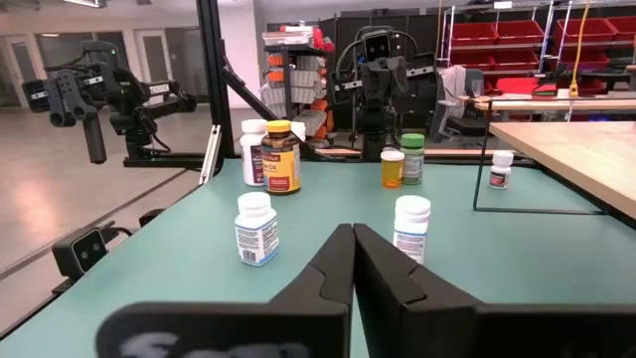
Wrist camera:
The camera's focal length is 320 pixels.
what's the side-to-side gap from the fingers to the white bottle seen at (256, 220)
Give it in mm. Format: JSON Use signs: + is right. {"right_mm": -85}
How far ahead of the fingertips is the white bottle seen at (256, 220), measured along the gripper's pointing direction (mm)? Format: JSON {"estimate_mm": 247}
